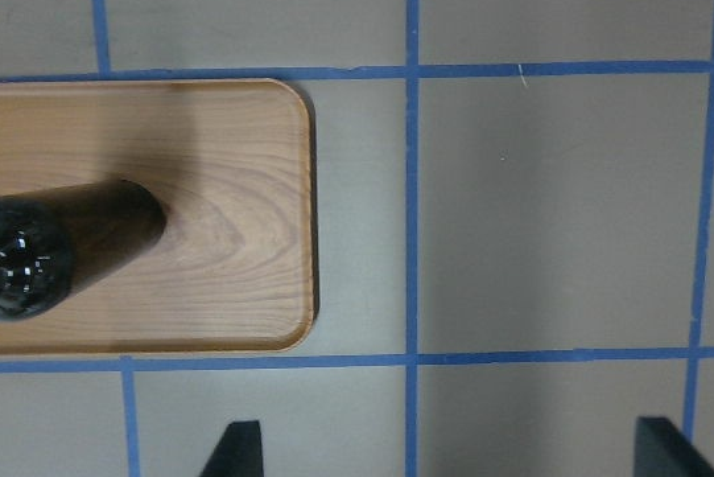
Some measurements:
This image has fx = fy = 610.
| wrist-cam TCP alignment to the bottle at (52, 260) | left: 0.208 meters; up: 0.011 meters |
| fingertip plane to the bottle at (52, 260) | 0.185 meters |
